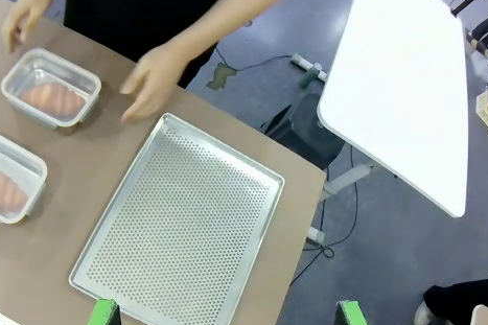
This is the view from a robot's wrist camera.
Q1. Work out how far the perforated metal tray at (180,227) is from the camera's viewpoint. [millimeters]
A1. 736 mm

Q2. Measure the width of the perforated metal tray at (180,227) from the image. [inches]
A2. 12.1 in

